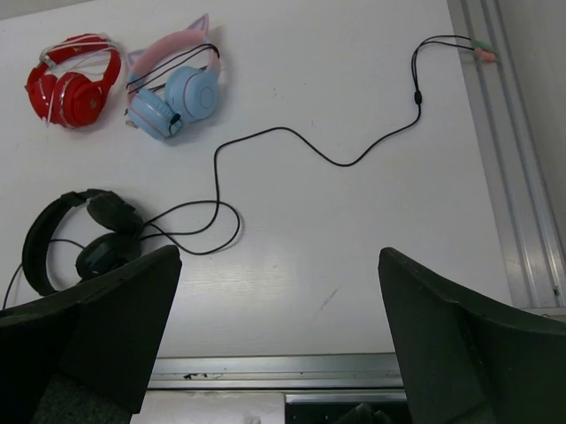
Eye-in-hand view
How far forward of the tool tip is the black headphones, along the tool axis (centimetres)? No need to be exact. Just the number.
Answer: 18
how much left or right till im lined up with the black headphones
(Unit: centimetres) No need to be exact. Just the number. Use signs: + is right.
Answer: -24
